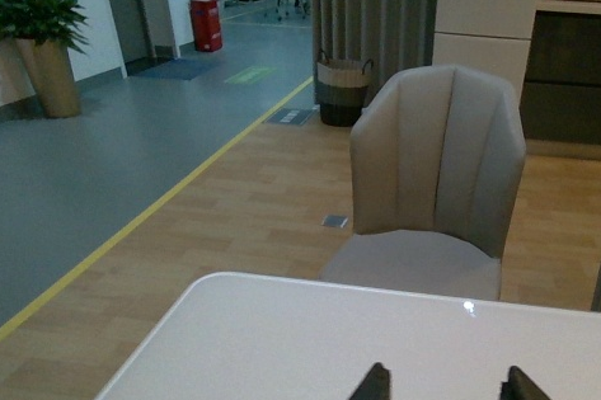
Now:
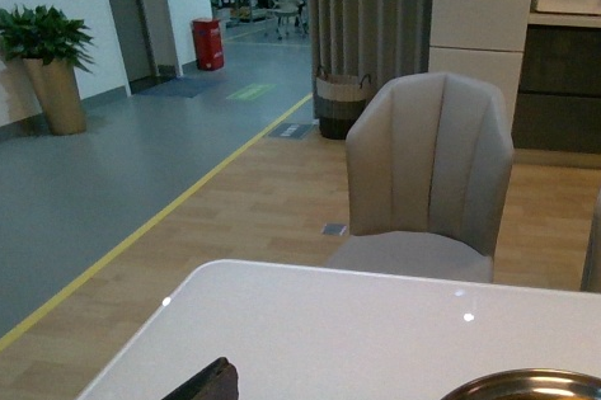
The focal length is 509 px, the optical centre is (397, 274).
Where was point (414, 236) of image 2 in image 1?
[419, 235]
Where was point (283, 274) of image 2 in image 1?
[287, 290]
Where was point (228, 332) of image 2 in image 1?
[228, 356]
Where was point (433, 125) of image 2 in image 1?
[441, 120]
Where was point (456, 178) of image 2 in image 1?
[464, 176]
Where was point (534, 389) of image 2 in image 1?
out of view
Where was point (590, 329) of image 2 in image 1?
out of view
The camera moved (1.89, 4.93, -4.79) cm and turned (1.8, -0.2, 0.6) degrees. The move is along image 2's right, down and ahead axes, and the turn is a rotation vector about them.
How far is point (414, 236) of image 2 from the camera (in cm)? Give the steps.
In image 1: (419, 235)
Lens distortion: small
Without the rotation = (419, 235) rotated by (-1.8, 0.2, -0.6) degrees = (420, 251)
Shift in y = 251 - 236 = 15 px
Pixels from centre = 251 - 274 = -23 px
Depth = (focal length * move down - pixels from centre * move ahead) / shift = (509 * 4.93 - (-23) * (-4.79)) / 15 = (2509.37 - 110.17) / 15 = 2399.2 / 15 = 159.9 cm
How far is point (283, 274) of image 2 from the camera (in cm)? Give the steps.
In image 1: (287, 290)
Lens distortion: small
Without the rotation = (287, 290) rotated by (-1.8, 0.2, -0.6) degrees = (289, 307)
Shift in y = 307 - 274 = 33 px
Pixels from centre = 307 - 274 = 33 px
Depth = (focal length * move down - pixels from centre * move ahead) / shift = (509 * 4.93 - 33 * (-4.79)) / 33 = (2509.37 - (-158.07)) / 33 = 2667.44 / 33 = 80.8 cm
